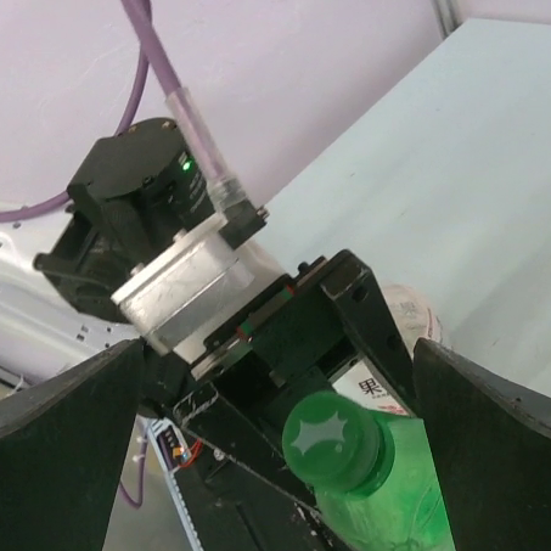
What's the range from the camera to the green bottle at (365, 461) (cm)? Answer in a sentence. The camera is separated from the green bottle at (365, 461) by 14.3 cm.
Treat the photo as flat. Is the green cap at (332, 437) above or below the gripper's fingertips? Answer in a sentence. In the photo, the green cap at (332, 437) is below the gripper's fingertips.
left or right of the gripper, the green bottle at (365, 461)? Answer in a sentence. The side of the gripper that the green bottle at (365, 461) is on is the right.
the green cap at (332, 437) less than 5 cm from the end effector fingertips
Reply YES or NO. YES
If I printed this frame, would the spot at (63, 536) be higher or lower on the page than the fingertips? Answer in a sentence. The spot at (63, 536) is lower in the frame.
